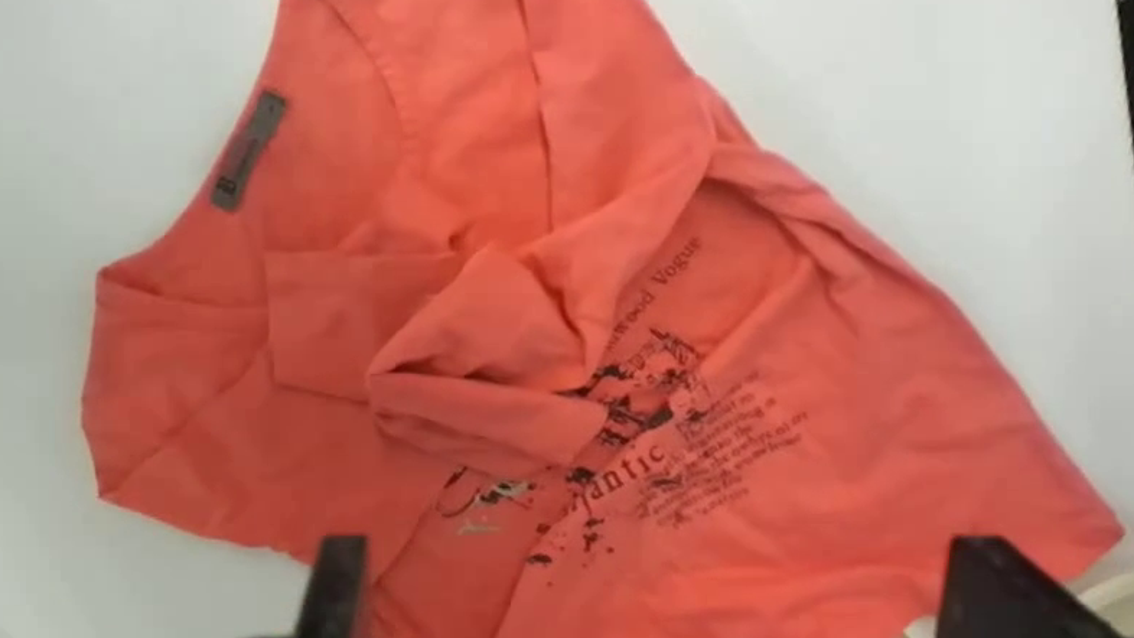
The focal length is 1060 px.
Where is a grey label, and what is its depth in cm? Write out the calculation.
Position in the image: (271, 108)
Opposite edges: (218, 207), (274, 94)
Size in pixels = √((274 - 218)² + (207 - 94)²) = 126 px
Actual size ≈ 6.3 cm
Distance = focal length · actual size / size in pixels = 1060 · 6.3 / 126 = 53.0 cm
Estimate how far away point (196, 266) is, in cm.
55.1
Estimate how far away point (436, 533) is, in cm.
60.9
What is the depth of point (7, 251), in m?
0.56
